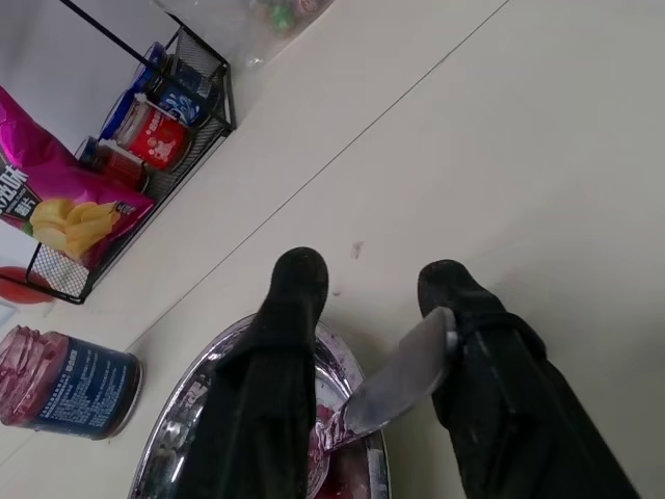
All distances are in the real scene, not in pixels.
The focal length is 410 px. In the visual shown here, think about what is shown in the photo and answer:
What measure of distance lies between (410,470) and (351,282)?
0.256 feet

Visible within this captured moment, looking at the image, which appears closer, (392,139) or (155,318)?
(392,139)

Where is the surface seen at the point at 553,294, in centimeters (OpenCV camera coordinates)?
(6.7, 1.3, 12.0)

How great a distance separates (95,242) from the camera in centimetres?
46.3

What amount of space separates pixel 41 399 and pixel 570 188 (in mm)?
287

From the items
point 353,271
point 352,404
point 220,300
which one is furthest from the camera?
point 220,300

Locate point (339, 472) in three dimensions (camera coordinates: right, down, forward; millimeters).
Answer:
(4, 69, 126)

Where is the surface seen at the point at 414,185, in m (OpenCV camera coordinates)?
(0.039, -0.029, 0.182)

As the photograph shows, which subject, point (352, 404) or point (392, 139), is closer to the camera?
point (352, 404)

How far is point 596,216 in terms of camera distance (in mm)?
122

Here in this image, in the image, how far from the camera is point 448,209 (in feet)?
0.53

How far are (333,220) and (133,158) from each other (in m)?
0.43

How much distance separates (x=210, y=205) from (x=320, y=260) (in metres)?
0.27

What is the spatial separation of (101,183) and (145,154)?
5.6 centimetres

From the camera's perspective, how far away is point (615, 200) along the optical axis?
0.394 ft

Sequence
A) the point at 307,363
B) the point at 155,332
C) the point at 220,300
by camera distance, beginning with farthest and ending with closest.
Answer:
1. the point at 155,332
2. the point at 220,300
3. the point at 307,363

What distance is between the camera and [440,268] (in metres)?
0.10

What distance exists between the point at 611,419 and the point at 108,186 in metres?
0.47

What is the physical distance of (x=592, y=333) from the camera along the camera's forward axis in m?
0.11

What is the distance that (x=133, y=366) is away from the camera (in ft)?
0.91

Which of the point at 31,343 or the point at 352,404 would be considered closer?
the point at 352,404

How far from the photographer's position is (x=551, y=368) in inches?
2.63

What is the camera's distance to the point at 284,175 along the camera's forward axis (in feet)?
0.91
